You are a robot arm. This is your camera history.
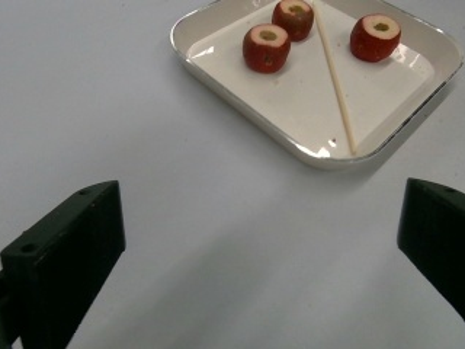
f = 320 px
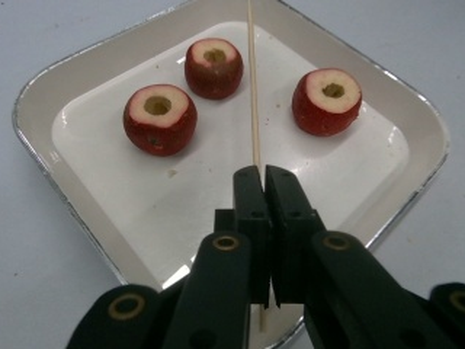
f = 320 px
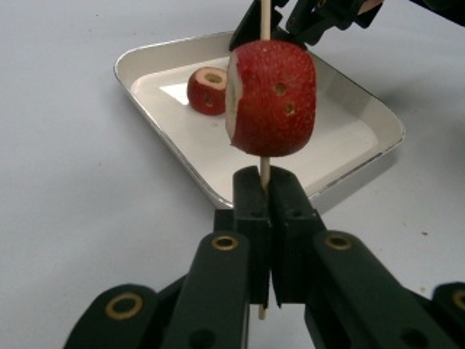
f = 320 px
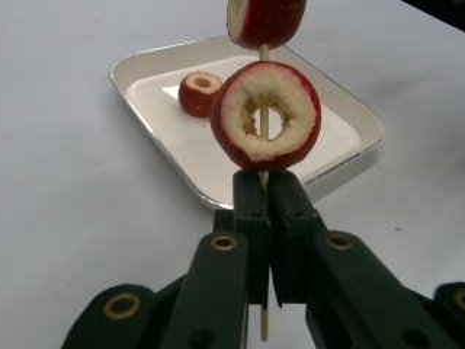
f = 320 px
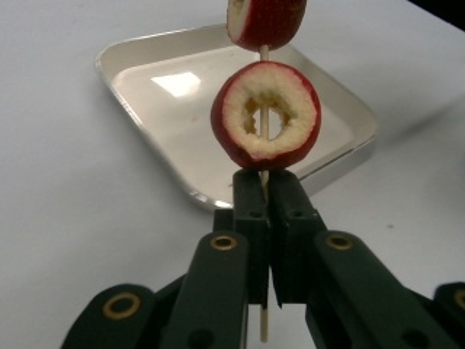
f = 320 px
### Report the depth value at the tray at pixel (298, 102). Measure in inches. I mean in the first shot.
Maybe 7.7 inches.

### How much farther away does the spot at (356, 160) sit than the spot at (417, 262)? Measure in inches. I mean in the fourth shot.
Around 1.8 inches deeper.

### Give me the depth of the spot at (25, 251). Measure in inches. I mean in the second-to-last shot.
Somewhere near 5.5 inches.

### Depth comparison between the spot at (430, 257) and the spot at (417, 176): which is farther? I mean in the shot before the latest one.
That would be the spot at (417, 176).

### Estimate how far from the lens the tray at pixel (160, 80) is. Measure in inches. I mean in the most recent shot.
The camera is 8.7 inches from the tray at pixel (160, 80).

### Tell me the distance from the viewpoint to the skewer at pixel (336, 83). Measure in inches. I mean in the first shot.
8.0 inches or so.

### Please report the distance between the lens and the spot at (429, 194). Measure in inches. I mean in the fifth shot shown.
The camera is 8.1 inches from the spot at (429, 194).

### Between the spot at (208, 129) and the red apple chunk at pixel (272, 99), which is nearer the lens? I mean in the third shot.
Pretty sure it's the red apple chunk at pixel (272, 99).

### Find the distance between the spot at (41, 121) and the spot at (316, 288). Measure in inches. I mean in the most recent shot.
~6.9 inches

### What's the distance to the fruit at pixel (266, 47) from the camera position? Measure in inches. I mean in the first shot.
Depth: 7.5 inches.

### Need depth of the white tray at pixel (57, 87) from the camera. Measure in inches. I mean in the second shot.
Somewhere near 5.8 inches.

